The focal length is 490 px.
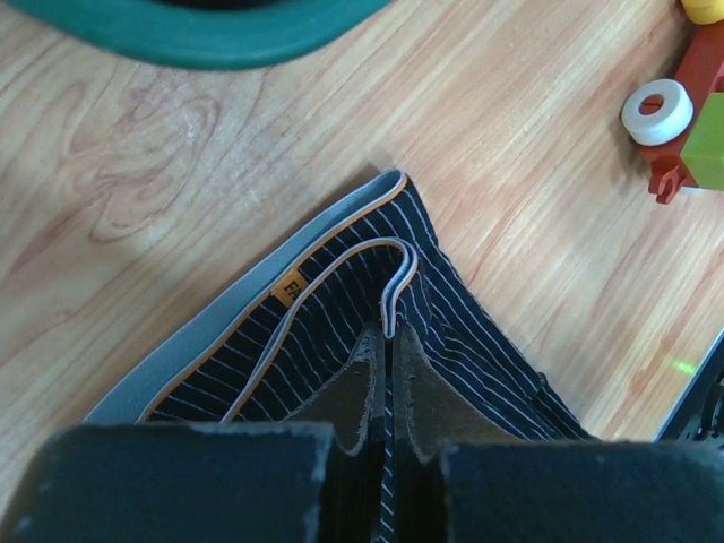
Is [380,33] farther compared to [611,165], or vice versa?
[611,165]

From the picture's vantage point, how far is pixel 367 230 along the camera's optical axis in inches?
6.25

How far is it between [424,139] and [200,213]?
0.08 m

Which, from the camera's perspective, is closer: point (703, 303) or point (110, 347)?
point (110, 347)

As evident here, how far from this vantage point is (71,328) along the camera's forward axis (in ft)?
0.42

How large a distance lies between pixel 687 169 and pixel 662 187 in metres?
0.01

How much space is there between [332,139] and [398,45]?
3.7 centimetres

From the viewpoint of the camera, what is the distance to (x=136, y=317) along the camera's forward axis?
0.442 ft

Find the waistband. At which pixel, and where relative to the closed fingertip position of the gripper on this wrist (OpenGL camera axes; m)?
(247,296), offset (-0.042, 0.011, 0.002)

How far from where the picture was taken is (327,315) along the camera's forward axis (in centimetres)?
15.9

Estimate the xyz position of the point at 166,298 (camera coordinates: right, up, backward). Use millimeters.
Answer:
(-53, -7, -138)

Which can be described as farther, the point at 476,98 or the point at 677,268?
the point at 677,268

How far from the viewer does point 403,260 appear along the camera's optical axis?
0.532 feet

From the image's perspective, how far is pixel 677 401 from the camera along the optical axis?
348 millimetres

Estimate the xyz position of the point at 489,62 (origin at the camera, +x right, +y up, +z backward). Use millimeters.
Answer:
(46, 75, -173)

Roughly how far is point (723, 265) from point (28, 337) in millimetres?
396

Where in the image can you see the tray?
(200, 34)

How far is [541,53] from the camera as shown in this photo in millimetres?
185

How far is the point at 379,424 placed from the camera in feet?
0.26
